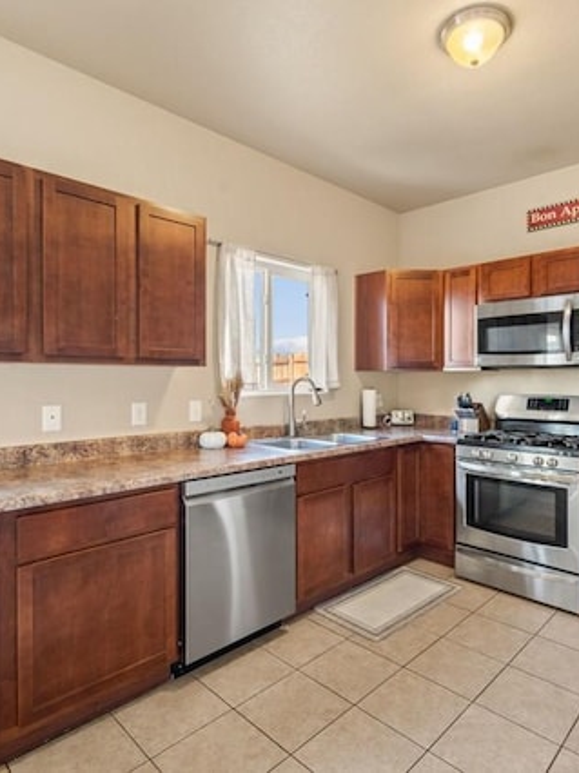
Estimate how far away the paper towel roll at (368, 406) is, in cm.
406.6
